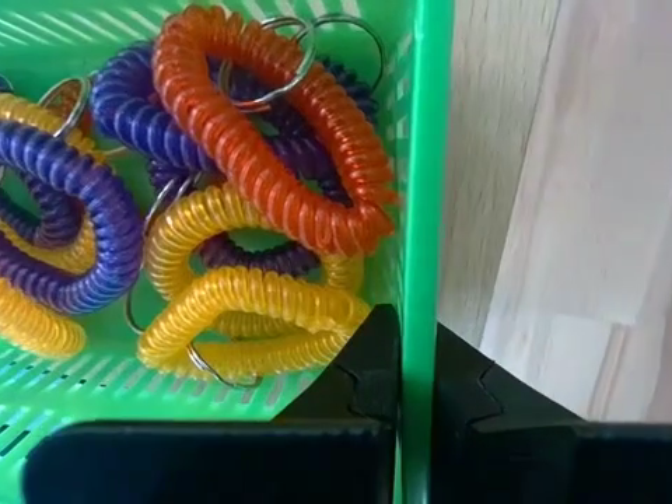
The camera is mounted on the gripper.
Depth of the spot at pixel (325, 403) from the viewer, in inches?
Roughly 2.5 inches.
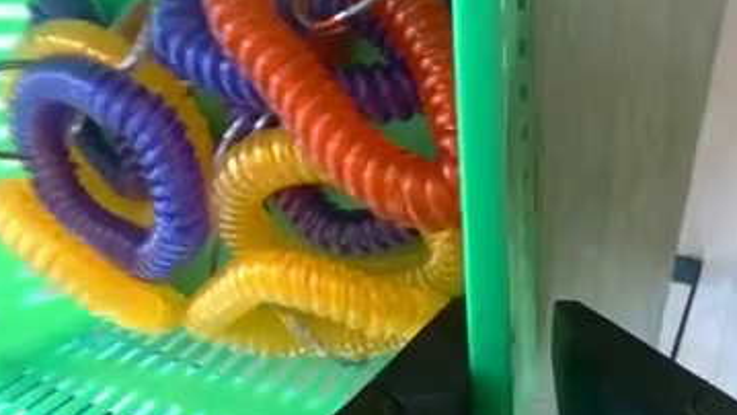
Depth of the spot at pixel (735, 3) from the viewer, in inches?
Roughly 8.5 inches.
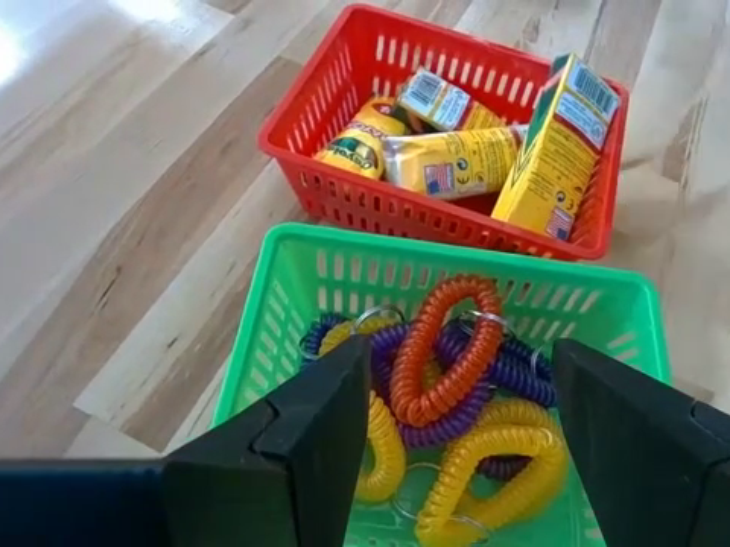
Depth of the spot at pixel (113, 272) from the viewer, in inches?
Roughly 9.6 inches.
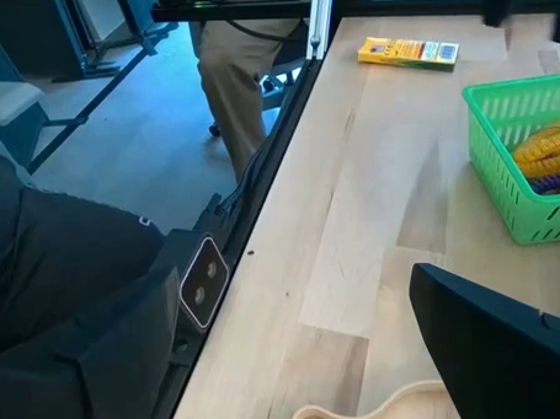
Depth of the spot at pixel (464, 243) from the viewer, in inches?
Roughly 10.5 inches.
